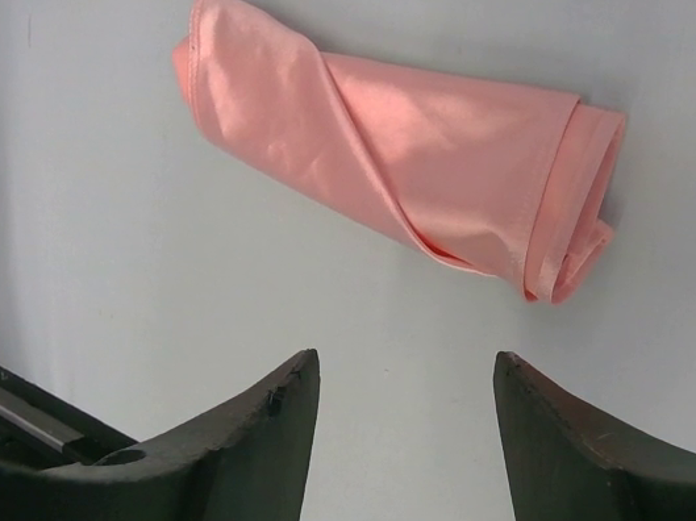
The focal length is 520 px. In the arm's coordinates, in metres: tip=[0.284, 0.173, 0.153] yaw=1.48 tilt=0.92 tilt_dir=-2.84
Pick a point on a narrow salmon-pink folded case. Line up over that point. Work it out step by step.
Narrow salmon-pink folded case: pixel (391, 161)
Where the gripper would land: (525, 317)
Error right in the image: about -0.066 m
Error up in the image: about 0.083 m
Image right, in the arm's axes = (cos(yaw), sin(yaw)) = (cos(1.48), sin(1.48)) = (0.091, 0.996)
Image up, in the arm's axes = (-sin(yaw), cos(yaw)) = (-0.996, 0.091)
Move = error right * image right + error up * image up = -0.066 * (0.091, 0.996) + 0.083 * (-0.996, 0.091) = (-0.089, -0.058) m
Target = tip + move = (0.284, 0.173) + (-0.089, -0.058) = (0.195, 0.115) m
Length of the move = sqrt((-0.089)^2 + (-0.058)^2) = 0.106 m
Lined up to begin with (within 0.02 m)? 0.106 >= 0.02, so no
